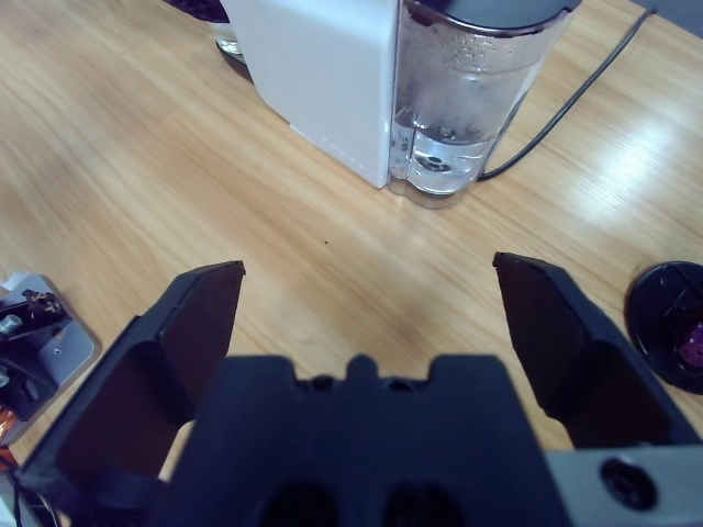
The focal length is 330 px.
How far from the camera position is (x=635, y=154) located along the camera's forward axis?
318mm

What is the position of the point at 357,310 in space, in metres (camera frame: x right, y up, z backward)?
(-0.003, -0.026, -0.280)

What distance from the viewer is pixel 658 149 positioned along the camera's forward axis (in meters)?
0.32

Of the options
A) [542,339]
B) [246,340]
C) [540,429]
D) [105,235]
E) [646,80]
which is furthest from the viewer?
[646,80]

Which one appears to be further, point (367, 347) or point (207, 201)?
point (207, 201)

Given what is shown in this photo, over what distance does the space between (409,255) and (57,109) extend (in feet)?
1.44

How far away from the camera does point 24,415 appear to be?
0.25 m

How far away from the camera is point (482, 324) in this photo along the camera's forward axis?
0.27 m

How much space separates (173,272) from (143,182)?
109 mm

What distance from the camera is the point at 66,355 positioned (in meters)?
0.27

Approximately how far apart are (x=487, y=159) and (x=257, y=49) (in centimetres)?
21.7

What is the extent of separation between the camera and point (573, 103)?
0.34m

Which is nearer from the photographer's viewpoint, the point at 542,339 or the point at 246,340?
the point at 542,339

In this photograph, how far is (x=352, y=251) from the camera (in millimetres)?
297

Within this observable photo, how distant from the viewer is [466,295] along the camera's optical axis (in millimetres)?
280

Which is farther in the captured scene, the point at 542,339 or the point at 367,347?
the point at 367,347

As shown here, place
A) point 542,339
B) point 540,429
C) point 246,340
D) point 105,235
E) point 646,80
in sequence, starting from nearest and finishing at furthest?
point 542,339 < point 540,429 < point 246,340 < point 105,235 < point 646,80

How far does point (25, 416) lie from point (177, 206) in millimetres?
212

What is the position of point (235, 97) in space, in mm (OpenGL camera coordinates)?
(-139, 202, -361)

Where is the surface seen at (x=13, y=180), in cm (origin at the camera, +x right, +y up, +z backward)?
(-37.4, 10.7, -33.8)

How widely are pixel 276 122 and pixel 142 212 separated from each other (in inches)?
6.41

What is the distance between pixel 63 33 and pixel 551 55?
2.039 feet

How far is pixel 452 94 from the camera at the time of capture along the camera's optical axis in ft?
0.61
